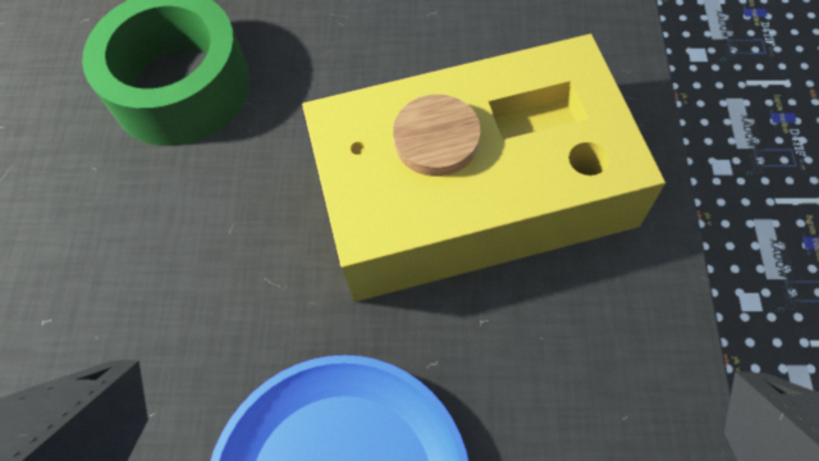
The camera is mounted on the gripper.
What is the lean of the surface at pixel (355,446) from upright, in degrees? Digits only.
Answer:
90
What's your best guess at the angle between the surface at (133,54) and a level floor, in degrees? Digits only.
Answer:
90
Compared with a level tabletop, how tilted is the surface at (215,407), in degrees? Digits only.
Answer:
0
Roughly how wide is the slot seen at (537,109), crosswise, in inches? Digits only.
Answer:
1.2
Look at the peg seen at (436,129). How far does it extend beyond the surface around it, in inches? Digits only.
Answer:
0.4
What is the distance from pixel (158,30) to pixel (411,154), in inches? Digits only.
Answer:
9.8
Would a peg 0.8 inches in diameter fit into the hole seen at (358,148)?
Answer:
No
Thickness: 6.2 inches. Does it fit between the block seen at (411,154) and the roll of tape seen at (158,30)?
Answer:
No
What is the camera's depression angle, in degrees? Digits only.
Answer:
64
